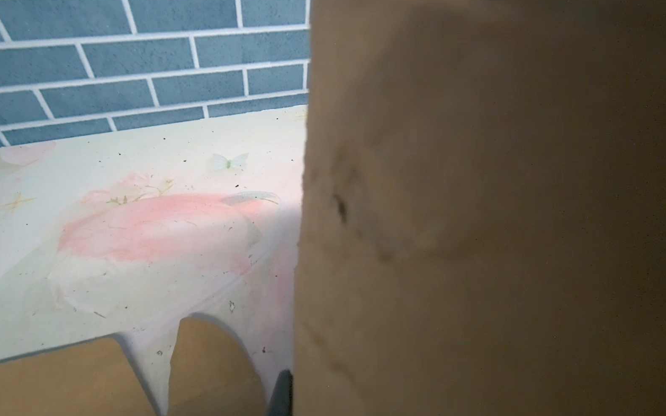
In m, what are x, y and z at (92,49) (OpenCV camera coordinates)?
(-0.284, -0.176, 0.306)

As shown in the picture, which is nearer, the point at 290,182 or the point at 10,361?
the point at 10,361

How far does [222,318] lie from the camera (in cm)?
17.5

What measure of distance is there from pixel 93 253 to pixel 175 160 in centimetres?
12.9

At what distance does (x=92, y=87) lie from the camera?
32.6cm

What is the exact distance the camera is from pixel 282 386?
0.081 meters

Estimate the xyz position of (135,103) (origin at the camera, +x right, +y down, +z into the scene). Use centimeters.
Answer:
(-26.9, -13.2, 35.7)

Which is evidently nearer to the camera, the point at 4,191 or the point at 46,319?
the point at 46,319

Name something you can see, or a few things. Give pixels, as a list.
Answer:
- blank (495,202)

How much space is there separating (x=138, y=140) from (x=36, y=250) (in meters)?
0.164

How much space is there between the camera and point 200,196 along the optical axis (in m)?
0.260

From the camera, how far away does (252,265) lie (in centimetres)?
20.8

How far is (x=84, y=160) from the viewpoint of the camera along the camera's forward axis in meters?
0.283

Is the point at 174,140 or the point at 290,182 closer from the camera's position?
the point at 290,182

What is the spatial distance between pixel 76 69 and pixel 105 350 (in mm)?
338

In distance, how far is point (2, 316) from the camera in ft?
0.515

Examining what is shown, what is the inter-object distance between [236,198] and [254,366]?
0.149 metres

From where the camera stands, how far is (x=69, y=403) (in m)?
0.125
